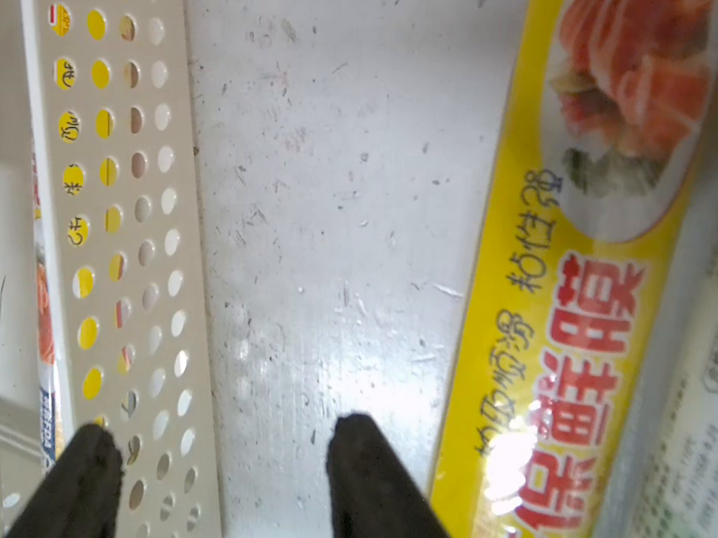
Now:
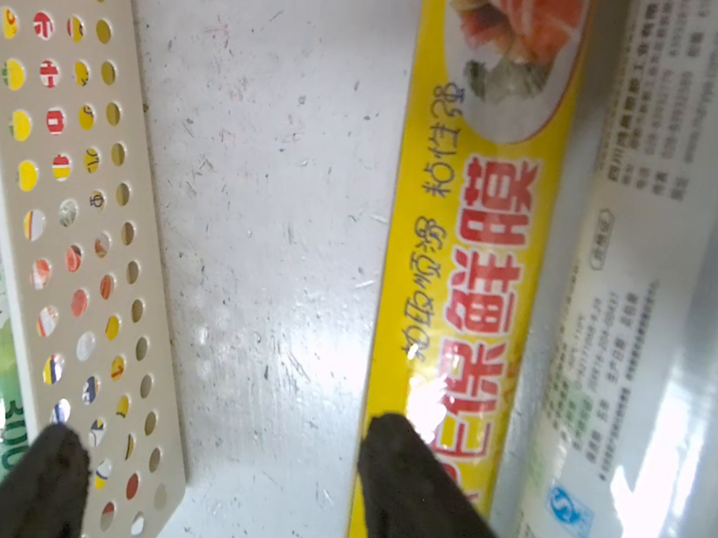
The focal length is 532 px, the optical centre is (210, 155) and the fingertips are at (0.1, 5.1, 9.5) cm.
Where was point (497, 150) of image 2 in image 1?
[598, 248]
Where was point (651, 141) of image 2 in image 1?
out of view
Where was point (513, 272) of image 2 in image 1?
[609, 382]
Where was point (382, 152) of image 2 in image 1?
[452, 220]
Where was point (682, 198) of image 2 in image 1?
out of view
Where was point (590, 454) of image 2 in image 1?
out of view
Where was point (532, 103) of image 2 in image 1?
[642, 200]
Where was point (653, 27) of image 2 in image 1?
out of view
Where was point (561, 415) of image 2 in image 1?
out of view
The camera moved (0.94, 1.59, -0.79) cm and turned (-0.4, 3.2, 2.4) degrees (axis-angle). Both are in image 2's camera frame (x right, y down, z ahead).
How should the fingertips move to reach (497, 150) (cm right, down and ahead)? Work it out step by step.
In image 1: (598, 248)
Lens distortion: small
Without the rotation = (598, 248) rotated by (0.4, -3.2, -2.4) degrees = (557, 226)
Disparity in y = 226 - 150 = 76 px
Pixels from centre = 226 - 155 = 71 px
Depth = (focal length * move down - pixels from centre * move ahead) / disparity = (532 * 1.59 - 71 * (-0.79)) / 76 = (845.88 - (-56.09)) / 76 = 901.97 / 76 = 11.9 cm
Right of the camera = (x - centre x) * depth / focal length = (497 - 210) * 11.9 / 532 = 6.4 cm
Down from the camera = (y - centre y) * depth / focal length = (150 - 155) * 11.9 / 532 = -0.1 cm
Offset = (right, down, depth) - fingertips = (6.4, -0.1, 11.9) - (0.1, 5.1, 9.5) = (6.3, -5.2, 2.4) cm
Between the fingers? no
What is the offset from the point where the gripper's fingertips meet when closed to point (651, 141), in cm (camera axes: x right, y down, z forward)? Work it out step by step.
In image 1: out of view, so can't triangulate
Depth: about 11.3 cm
Right of the camera = (x - centre x) * depth / focal length = (651 - 210) * 11.3 / 532 = 9.4 cm
Down from the camera = (y - centre y) * depth / focal length = (141 - 155) * 11.3 / 532 = -0.3 cm
Offset = (right, down, depth) - fingertips = (9.4, -0.3, 11.3) - (0.1, 5.1, 9.5) = (9.3, -5.4, 1.8) cm
Between the fingers? no
